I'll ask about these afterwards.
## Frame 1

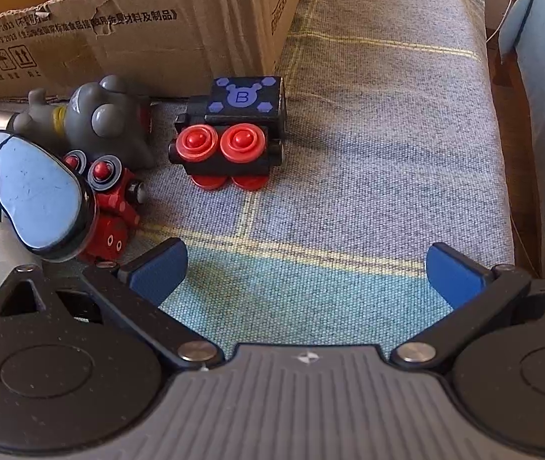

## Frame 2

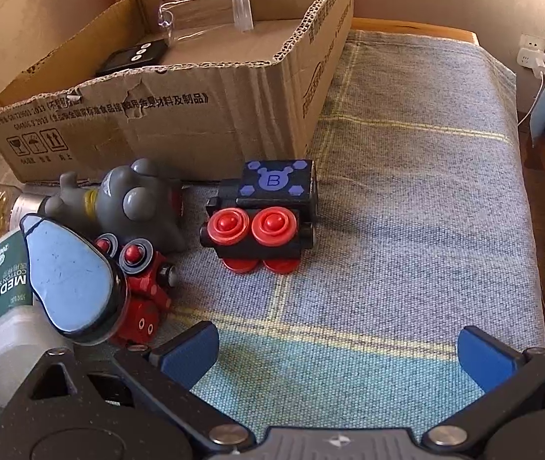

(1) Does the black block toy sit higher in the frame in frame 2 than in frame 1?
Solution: No.
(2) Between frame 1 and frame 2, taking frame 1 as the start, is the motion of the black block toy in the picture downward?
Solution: Yes.
